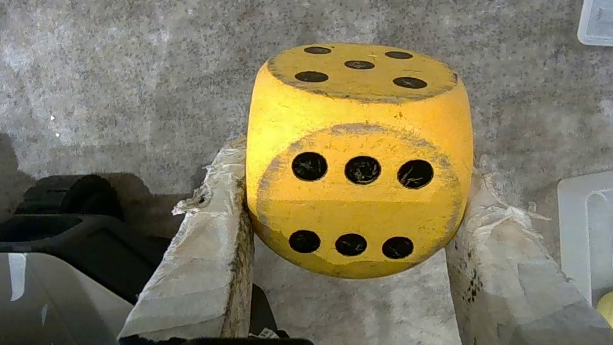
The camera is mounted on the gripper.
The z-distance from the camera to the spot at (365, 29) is 47.1 centimetres.
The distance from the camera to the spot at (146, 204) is 55.1 centimetres.
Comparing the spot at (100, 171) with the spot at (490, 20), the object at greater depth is the spot at (100, 171).
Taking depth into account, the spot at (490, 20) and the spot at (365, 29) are 14.7 centimetres apart.
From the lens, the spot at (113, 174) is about 54.3 centimetres away.
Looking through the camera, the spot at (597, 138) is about 48.5 centimetres away.
